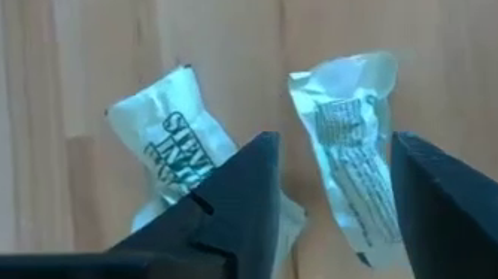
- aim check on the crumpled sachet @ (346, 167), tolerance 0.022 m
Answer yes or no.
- yes
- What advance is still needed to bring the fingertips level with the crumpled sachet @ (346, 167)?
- Estimated 1.5 cm.
